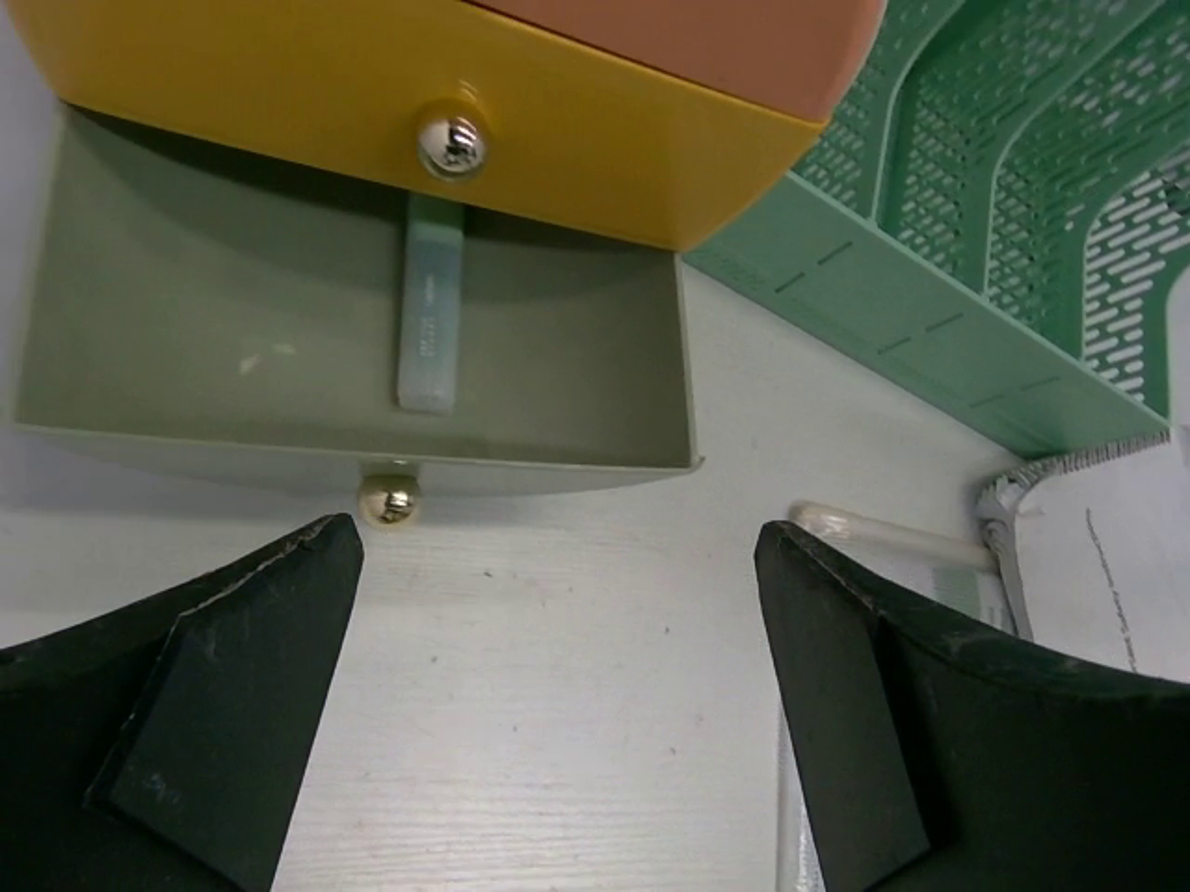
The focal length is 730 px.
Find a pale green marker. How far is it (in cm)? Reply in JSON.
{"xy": [430, 307], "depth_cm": 30.5}
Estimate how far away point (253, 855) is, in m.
0.106
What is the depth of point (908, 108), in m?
0.521
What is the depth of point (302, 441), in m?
0.286
